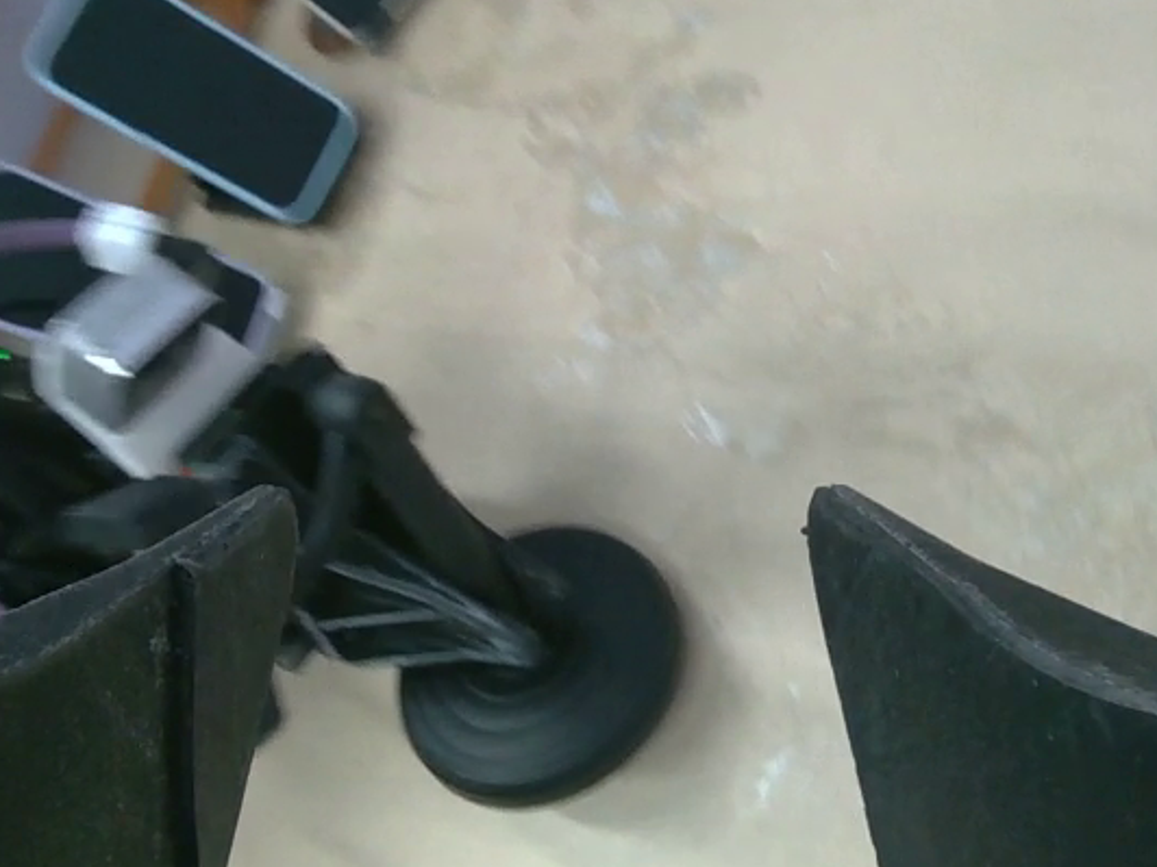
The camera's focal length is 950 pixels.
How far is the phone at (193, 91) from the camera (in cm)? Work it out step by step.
Physical size ≈ 7.5 cm
Opposite edges: (158, 150), (230, 31)
Size in pixels = √((230 - 158)² + (150 - 31)²) = 139 px
Depth = focal length · physical size / size in pixels = 950 · 7.5 / 139 = 51.3 cm
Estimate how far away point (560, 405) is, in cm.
42.6
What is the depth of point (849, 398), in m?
0.360
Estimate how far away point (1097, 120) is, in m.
0.348
